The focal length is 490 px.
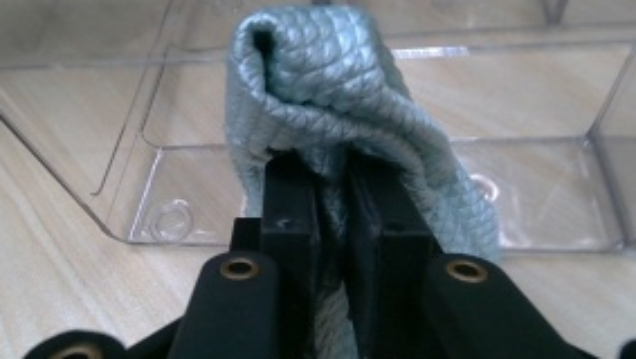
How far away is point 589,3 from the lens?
216 millimetres

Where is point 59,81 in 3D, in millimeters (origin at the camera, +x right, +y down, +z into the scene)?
(-122, -46, 218)

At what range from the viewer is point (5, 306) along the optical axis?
155mm

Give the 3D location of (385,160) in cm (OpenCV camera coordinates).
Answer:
(1.3, -0.4, 9.9)

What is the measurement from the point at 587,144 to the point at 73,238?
183 mm

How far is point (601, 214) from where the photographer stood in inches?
6.28

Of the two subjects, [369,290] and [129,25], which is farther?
[129,25]

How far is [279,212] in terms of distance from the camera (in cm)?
7.9

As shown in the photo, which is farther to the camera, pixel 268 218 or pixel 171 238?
pixel 171 238

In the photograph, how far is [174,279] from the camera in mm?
157

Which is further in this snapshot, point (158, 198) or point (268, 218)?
point (158, 198)

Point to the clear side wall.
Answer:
(82, 54)

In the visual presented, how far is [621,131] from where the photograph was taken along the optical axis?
177 mm

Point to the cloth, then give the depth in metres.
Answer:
(329, 77), 0.087 metres

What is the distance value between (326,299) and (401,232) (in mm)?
26

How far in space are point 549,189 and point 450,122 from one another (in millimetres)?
41

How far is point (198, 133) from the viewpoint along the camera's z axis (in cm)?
19.3

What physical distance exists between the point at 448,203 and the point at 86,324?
116 millimetres

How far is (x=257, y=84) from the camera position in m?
0.088
